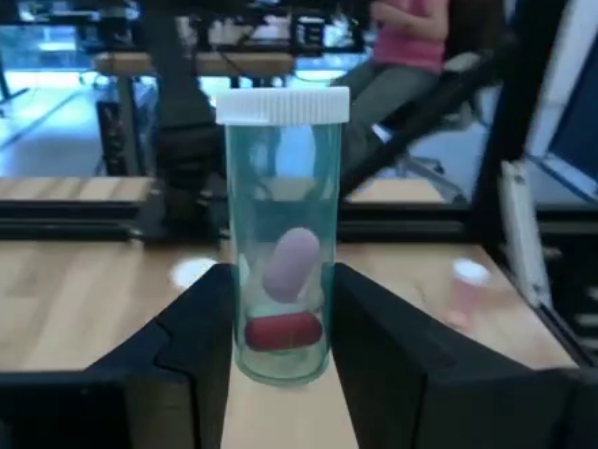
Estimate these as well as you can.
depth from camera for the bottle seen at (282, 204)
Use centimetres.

about 8.5 centimetres

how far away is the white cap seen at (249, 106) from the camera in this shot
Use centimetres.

about 8.0 centimetres

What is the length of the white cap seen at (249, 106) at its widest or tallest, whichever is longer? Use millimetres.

about 24 millimetres

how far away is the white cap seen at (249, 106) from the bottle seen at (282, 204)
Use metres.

about 0.019 metres

